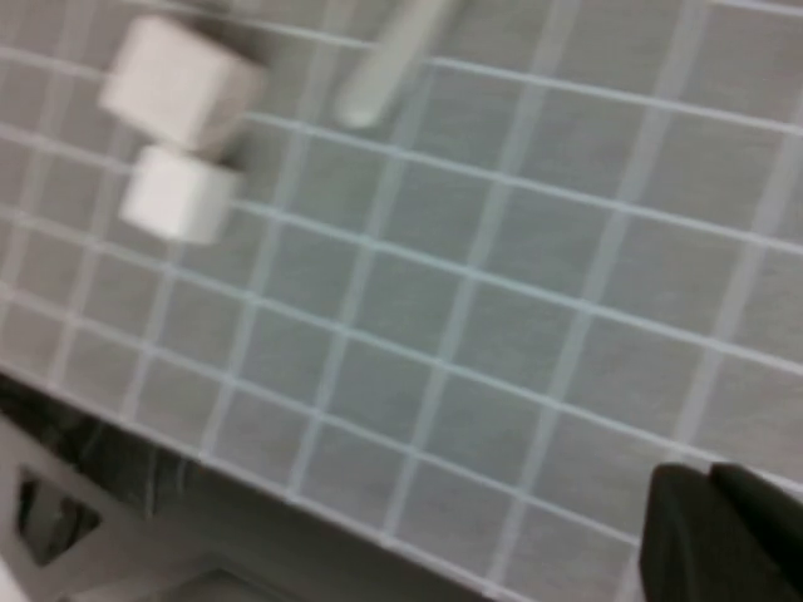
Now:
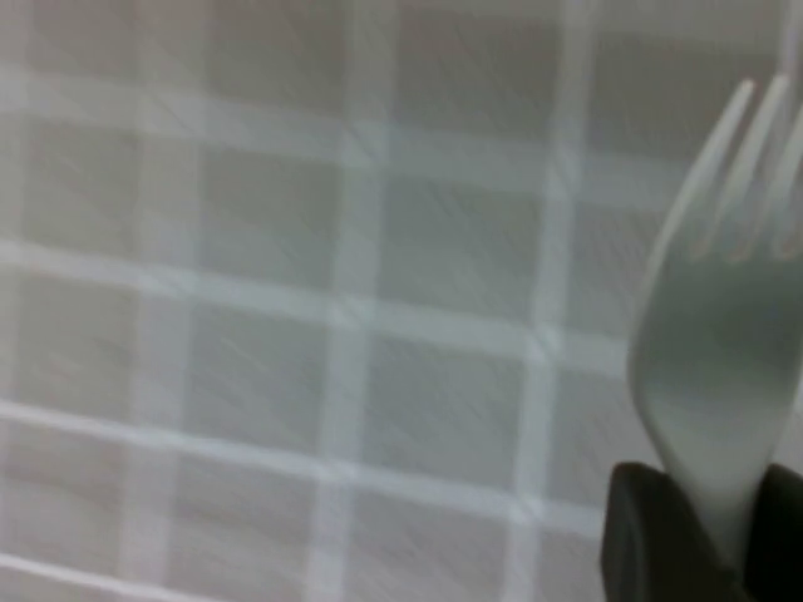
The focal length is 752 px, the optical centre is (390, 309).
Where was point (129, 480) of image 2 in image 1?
out of view
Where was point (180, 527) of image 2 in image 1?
out of view
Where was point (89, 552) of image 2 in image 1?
out of view
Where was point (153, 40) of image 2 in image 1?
out of view
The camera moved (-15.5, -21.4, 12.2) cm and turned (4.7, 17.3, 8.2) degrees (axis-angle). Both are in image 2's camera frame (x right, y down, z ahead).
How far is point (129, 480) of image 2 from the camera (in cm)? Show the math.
Match in image 1: out of view, so can't triangulate
Estimated depth ≈ 20.8 cm
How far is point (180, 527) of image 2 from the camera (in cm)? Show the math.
Match in image 1: out of view, so can't triangulate
Estimated depth ≈ 20.8 cm
